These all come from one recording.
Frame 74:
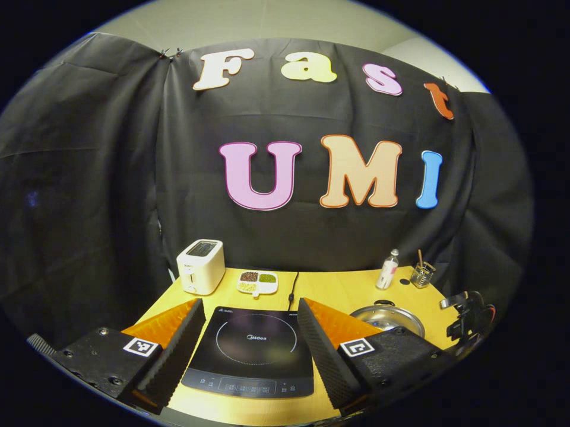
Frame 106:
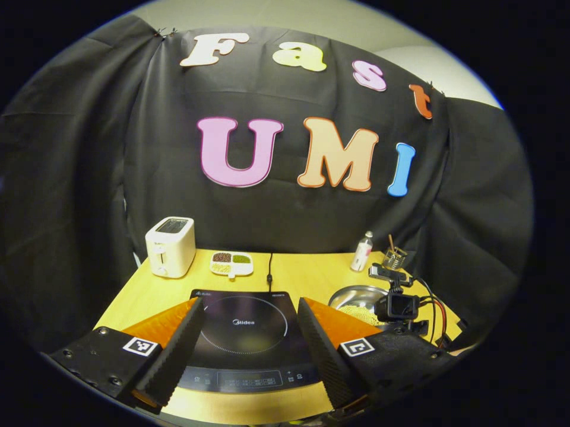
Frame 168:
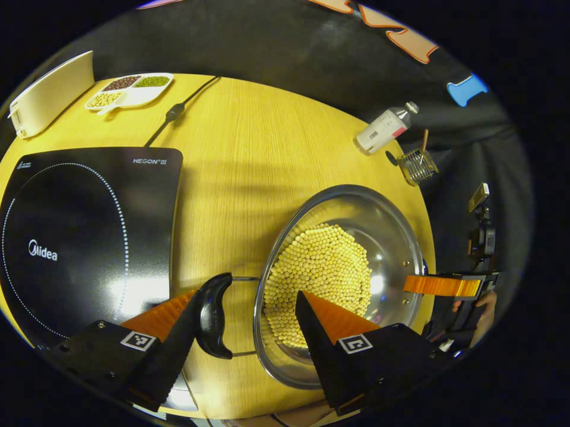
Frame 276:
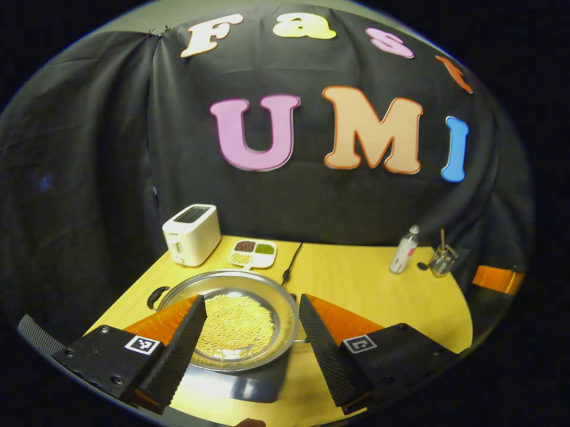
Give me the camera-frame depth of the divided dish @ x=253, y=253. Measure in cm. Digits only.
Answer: 62.5
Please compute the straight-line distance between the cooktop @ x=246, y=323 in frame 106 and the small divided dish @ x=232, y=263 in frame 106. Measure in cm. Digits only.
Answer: 32.5
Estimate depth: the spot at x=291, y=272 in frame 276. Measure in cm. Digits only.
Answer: 56.3
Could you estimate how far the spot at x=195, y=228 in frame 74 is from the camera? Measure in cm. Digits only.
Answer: 74.5
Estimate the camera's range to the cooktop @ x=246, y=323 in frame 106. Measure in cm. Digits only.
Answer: 35.1
